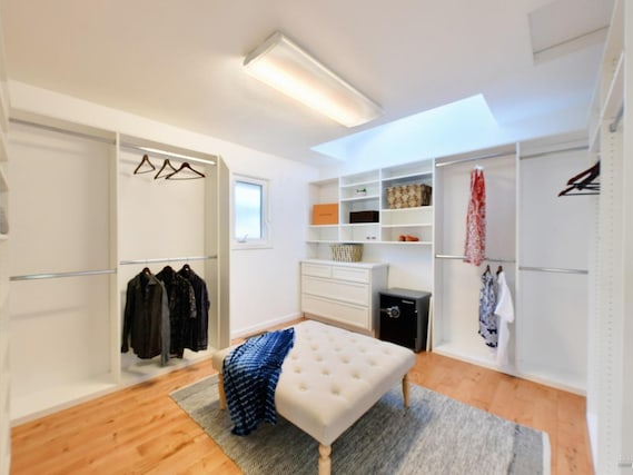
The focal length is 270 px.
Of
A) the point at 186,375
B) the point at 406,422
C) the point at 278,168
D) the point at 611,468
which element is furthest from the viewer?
the point at 278,168

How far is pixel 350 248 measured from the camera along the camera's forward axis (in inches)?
148

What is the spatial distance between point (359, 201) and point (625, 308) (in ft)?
10.5

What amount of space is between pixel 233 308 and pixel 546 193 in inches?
134

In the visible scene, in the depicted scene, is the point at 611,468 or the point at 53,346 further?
the point at 53,346

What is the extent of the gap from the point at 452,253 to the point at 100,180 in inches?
138

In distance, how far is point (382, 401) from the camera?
213 centimetres

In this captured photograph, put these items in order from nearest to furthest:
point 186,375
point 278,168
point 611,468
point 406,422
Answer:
point 611,468, point 406,422, point 186,375, point 278,168

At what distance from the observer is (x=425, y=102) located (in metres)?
2.38

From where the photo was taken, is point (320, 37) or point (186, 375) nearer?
point (320, 37)

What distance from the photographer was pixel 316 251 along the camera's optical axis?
4.35 metres

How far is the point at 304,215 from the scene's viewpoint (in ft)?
13.7

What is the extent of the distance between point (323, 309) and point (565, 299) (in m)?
2.49

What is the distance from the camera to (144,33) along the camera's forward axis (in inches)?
58.2

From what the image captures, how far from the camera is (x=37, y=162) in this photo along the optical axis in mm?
1956

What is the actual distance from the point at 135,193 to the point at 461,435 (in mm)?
3147

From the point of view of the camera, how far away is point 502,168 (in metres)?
2.83

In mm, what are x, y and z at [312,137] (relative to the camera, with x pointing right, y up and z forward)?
(-63, 1141, 3131)

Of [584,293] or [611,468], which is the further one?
[584,293]

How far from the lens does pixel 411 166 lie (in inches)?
130

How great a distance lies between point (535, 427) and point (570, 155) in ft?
7.14

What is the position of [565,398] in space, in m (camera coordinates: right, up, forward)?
(1.90, -1.24, 2.23)

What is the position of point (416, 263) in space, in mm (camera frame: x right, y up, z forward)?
(1199, -310, 3404)
